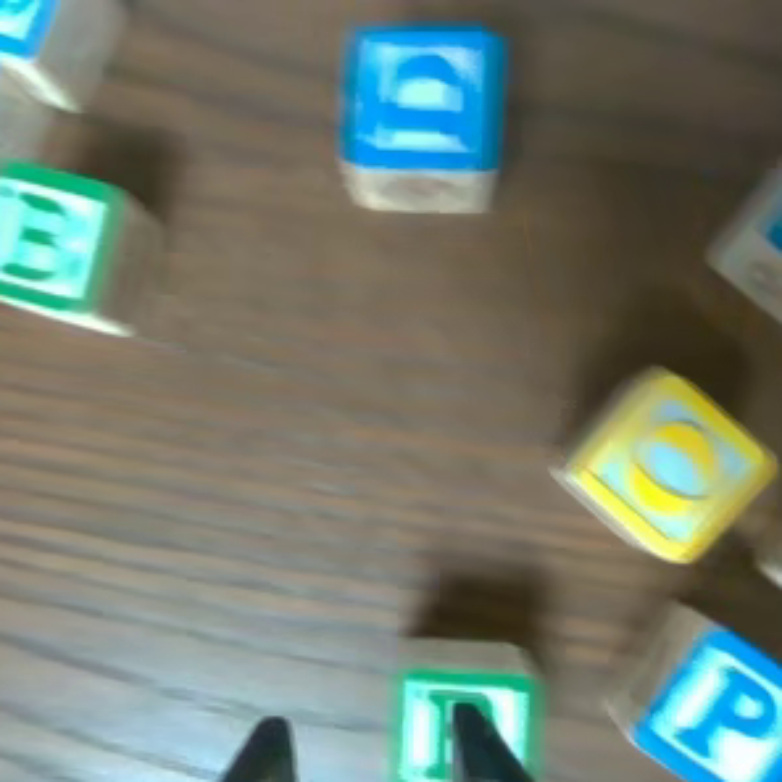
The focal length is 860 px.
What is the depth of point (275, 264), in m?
0.214
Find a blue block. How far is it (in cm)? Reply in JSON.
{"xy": [738, 720], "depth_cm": 17.4}
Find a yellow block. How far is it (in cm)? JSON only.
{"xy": [667, 469], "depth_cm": 17.5}
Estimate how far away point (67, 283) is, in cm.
18.8
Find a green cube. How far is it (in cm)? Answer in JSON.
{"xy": [456, 672], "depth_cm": 18.1}
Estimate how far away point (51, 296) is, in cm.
18.8
